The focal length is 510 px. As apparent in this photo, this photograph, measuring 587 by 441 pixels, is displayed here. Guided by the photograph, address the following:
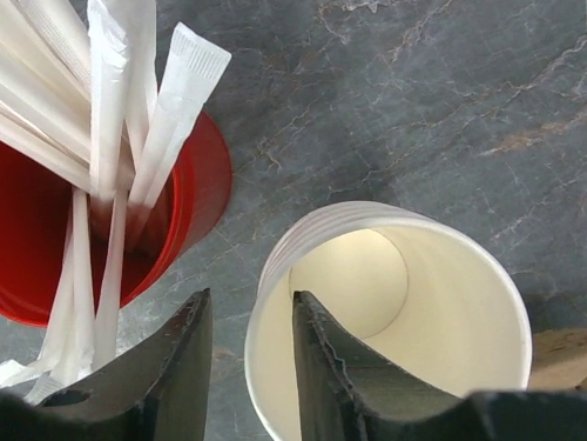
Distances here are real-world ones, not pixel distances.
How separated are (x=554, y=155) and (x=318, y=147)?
0.15 m

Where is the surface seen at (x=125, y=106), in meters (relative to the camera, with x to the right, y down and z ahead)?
(-0.051, -0.034, 0.151)

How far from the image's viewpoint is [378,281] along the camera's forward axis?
0.26 metres

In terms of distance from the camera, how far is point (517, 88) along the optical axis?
1.075ft

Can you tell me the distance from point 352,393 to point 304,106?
26.9 cm

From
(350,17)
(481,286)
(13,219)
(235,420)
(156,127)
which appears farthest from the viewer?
(235,420)

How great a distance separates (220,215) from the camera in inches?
12.75

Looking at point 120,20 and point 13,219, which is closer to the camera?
point 120,20

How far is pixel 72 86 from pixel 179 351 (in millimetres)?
119

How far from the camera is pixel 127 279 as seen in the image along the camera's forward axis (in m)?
0.20

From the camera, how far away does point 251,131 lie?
32.7 cm

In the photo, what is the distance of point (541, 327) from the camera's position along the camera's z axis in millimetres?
345

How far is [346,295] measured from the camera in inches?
10.34

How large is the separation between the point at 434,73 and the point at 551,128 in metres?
0.08

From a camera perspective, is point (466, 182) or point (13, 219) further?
point (466, 182)

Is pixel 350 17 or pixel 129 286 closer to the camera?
pixel 129 286

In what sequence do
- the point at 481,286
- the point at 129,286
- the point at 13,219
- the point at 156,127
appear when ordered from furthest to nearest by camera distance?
the point at 13,219 > the point at 129,286 > the point at 481,286 > the point at 156,127

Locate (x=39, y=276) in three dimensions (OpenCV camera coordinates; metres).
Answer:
(-0.112, 0.025, 0.215)

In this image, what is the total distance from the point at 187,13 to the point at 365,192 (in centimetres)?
15.9

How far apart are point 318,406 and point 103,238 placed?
0.15 meters

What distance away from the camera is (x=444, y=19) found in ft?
1.06

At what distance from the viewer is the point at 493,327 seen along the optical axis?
0.17m

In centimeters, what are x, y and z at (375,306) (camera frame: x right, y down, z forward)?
(4.1, 4.4, 26.2)
